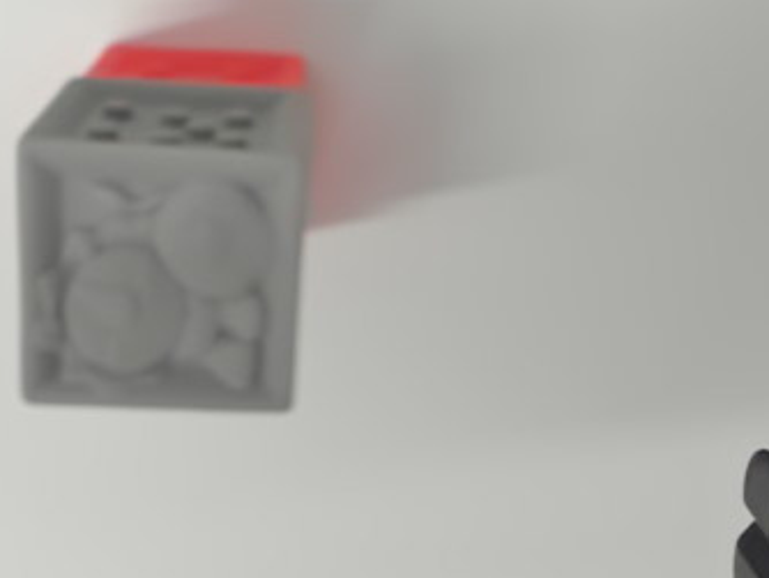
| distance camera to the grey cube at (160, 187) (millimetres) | 217 |
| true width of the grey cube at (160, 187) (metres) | 0.052 |
